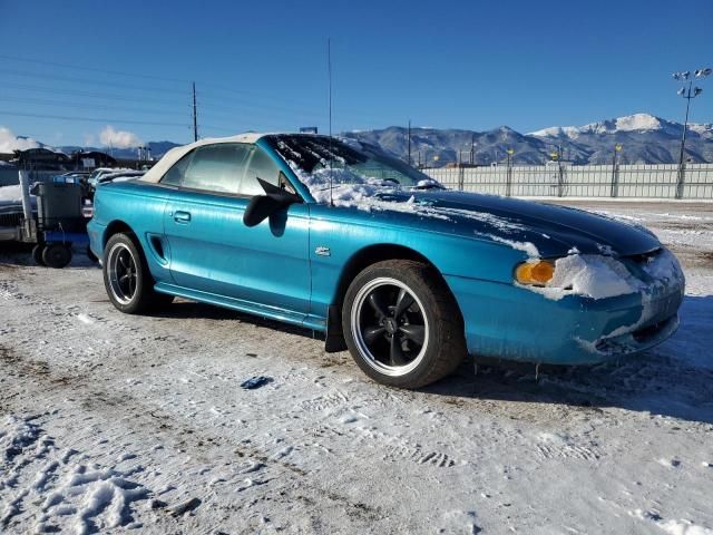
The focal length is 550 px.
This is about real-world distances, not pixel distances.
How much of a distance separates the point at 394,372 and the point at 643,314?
120 centimetres

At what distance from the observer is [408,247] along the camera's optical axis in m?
2.76

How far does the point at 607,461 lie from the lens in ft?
6.82

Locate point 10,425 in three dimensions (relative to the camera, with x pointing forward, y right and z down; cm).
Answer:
(234, -147, 67)

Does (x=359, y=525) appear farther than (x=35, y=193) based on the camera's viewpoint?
No

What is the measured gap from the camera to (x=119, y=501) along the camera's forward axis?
70.1 inches

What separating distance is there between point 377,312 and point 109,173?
43.4ft

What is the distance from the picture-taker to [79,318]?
4.20 m

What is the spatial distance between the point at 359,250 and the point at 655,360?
1.85 metres

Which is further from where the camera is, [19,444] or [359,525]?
[19,444]

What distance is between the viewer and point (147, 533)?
164 centimetres

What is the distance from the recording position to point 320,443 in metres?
2.22

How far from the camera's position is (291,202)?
318 centimetres

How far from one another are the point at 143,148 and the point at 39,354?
54237mm

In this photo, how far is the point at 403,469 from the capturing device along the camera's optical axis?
2016 millimetres

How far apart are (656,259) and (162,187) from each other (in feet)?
10.8

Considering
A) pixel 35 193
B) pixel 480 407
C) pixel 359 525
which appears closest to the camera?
pixel 359 525

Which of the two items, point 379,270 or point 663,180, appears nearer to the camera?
point 379,270

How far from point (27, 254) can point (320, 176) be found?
253 inches

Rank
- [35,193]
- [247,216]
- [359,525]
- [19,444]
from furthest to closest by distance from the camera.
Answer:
[35,193] → [247,216] → [19,444] → [359,525]

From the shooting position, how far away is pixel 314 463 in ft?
6.76

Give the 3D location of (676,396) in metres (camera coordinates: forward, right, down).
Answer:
(2.69, 1.56, 0.63)

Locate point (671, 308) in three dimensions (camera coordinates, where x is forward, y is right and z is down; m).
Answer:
(2.83, 1.61, 0.21)
